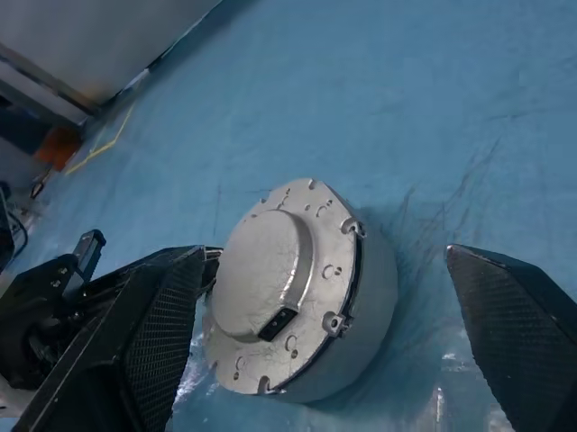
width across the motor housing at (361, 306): 8.6 cm.
